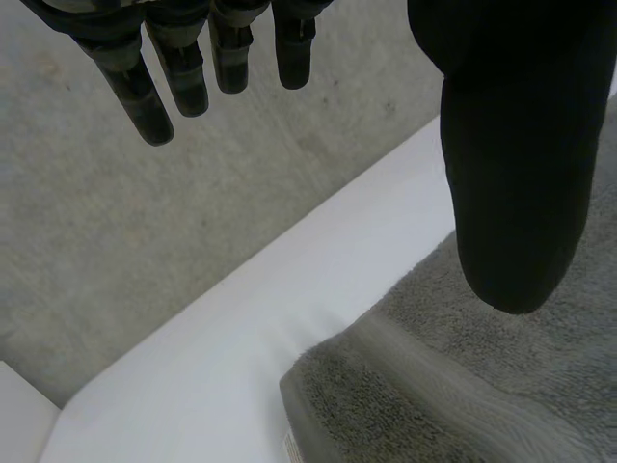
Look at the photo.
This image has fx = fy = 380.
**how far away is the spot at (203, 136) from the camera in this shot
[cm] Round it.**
Its depth is about 63 cm.

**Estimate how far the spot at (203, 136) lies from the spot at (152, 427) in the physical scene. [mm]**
I get 437 mm.

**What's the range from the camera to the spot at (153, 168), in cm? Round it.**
About 61 cm from the camera.

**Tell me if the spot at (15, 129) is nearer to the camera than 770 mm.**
Yes.

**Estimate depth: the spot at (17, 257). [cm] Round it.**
The camera is 56 cm from the spot at (17, 257).

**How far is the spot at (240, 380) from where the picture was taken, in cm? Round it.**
It's roughly 37 cm from the lens.

